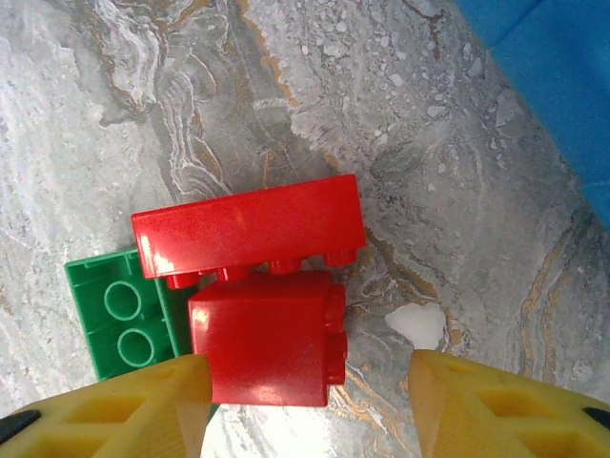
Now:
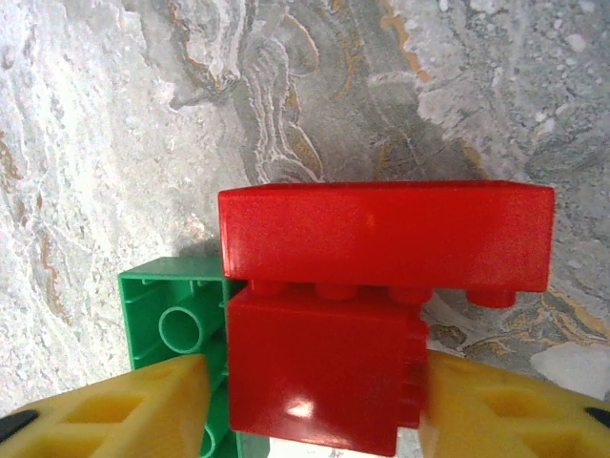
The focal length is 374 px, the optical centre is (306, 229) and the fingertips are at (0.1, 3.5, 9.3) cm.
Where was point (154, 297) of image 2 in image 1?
[97, 278]
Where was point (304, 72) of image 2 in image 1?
[205, 98]
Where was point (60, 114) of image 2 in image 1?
[4, 130]
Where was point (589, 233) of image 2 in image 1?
[417, 218]
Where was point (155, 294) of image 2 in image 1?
[98, 276]
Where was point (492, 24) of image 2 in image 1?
[339, 65]
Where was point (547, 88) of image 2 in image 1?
[380, 111]
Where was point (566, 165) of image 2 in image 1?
[398, 168]
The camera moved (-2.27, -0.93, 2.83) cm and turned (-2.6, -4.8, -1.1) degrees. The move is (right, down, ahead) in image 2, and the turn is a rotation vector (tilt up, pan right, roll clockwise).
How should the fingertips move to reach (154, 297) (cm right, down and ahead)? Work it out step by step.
Match in image 1: (97, 278)
Lens distortion: small
Without the rotation = (97, 278) rotated by (2.6, 4.8, 1.1) degrees = (137, 256)
Parallax in y = 256 − 297 = -41 px
Pixels from centre = 256 − 229 = 27 px
Depth = (focal length × move down − pixels from centre × move ahead) ÷ parallax = (374 × (-0.93) − 27 × 2.83) ÷ (-41) = (-347.82 − 76.41) ÷ (-41) = -424.23 ÷ (-41) = 10.3 cm
Right of the camera = (x − centre x) × depth ÷ focal length = (154 − 306) × 10.3 ÷ 374 = -4.2 cm
Down from the camera = (y − centre y) × depth ÷ focal length = (297 − 229) × 10.3 ÷ 374 = 1.9 cm
From the fingertips = (right, down, depth) − fingertips = (-4.2, 1.9, 10.3) − (0.1, 3.5, 9.3) = (-4.3, -1.6, 1.0) cm
Is that point where the fingertips would close? no
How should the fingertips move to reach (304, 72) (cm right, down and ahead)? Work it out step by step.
Match in image 1: (205, 98)
Lens distortion: small
Without the rotation = (205, 98) rotated by (2.6, 4.8, 1.1) degrees = (239, 80)
Parallax in x = 239 − 304 = -65 px
Pixels from centre = 239 − 306 = -67 px
Depth = (focal length × move right − pixels from centre × move ahead) ÷ parallax = (374 × (-2.27) − (-67) × 2.83) ÷ (-65) = (-848.98 − (-189.61)) ÷ (-65) = -659.37 ÷ (-65) = 10.1 cm
Right of the camera = (x − centre x) × depth ÷ focal length = (304 − 306) × 10.1 ÷ 374 = -0.1 cm
Down from the camera = (y − centre y) × depth ÷ focal length = (72 − 229) × 10.1 ÷ 374 = -4.2 cm
From the fingertips = (right, down, depth) − fingertips = (-0.1, -4.2, 10.1) − (0.1, 3.5, 9.3) = (-0.2, -7.7, 0.8) cm
Is that point where the fingertips would close? no
